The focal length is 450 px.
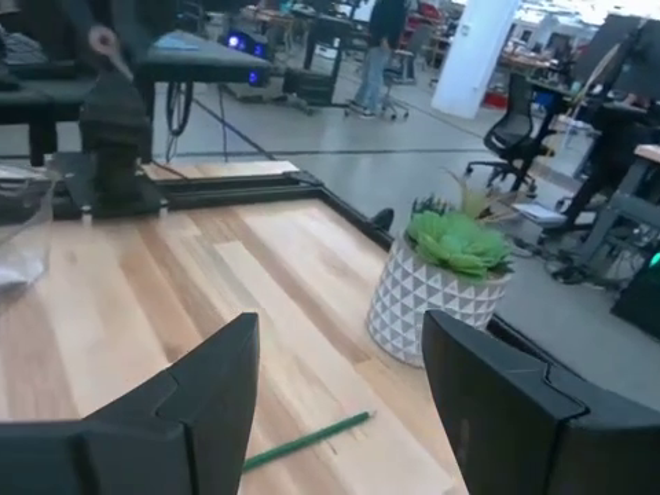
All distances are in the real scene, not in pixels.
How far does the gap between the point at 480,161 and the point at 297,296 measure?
4536 mm

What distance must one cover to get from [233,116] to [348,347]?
4.13 m

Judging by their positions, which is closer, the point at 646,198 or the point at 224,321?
the point at 224,321

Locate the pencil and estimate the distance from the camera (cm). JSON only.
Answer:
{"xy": [305, 440], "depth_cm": 39.2}

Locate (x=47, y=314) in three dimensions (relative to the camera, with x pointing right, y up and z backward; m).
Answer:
(-0.291, -0.069, -0.438)

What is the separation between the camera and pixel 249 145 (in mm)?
3685

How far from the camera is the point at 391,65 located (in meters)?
5.61

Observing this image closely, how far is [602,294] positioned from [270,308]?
2880 mm

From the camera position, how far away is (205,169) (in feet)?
2.73

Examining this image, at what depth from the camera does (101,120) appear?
55.3 centimetres

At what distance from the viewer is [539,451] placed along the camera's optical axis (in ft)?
0.21

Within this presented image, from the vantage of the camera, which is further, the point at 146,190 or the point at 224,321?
the point at 146,190

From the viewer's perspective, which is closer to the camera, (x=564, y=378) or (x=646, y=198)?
(x=564, y=378)

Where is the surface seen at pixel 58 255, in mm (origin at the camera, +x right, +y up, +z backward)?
(-335, -9, -526)

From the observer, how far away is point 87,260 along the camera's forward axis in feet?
1.74

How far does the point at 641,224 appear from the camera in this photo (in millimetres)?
2731

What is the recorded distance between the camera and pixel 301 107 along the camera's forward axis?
5096 millimetres

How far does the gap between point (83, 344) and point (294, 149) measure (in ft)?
11.73
